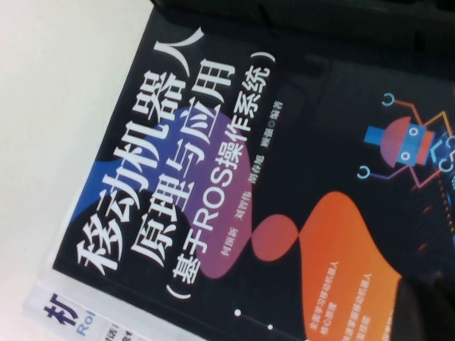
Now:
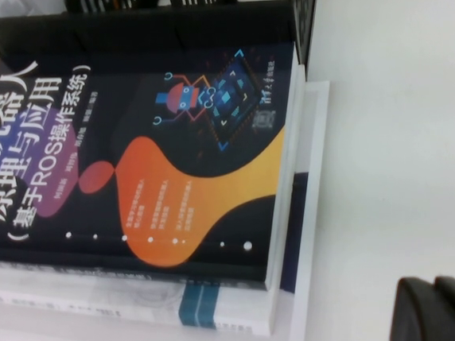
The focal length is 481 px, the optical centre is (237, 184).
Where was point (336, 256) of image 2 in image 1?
out of view
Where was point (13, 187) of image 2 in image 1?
[173, 222]
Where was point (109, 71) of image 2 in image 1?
[300, 69]
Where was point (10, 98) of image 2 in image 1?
[168, 82]
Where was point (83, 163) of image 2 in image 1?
[259, 211]
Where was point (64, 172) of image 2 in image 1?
[233, 217]
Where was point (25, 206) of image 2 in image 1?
[186, 253]
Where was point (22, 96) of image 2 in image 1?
[183, 83]
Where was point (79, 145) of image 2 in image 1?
[255, 182]
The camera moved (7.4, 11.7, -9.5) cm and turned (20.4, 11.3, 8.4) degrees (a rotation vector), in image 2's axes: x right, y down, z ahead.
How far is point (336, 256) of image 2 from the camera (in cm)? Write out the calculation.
Same point in image 1: out of view, so can't triangulate
Depth ≈ 31.2 cm
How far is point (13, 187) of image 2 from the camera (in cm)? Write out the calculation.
Same point in image 1: (173, 222)
Lens distortion: small
Without the rotation = (173, 222) rotated by (-20.4, -11.3, -8.4) degrees = (81, 433)
Shift in y = 433 − 187 = 246 px
Pixels from centre = 433 − 184 = 249 px
Depth = (focal length × move down − pixels from centre × move ahead) ÷ shift = (481 × 11.7 − 249 × (-9.5)) ÷ 246 = (5627.7 − (-2365.5)) ÷ 246 = 7993.2 ÷ 246 = 32.5 cm
